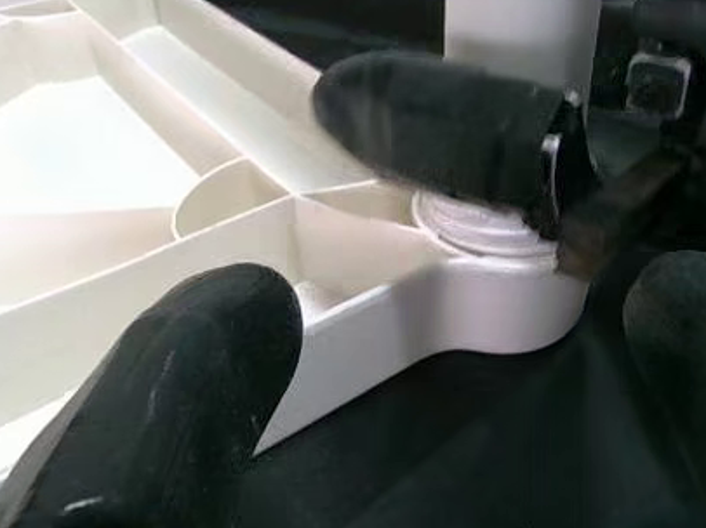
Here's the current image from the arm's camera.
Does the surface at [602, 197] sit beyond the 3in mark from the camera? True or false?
true
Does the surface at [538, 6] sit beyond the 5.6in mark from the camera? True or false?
false
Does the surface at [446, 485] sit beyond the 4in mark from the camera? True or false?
true
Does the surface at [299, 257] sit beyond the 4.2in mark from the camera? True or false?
true
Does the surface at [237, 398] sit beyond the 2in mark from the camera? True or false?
true
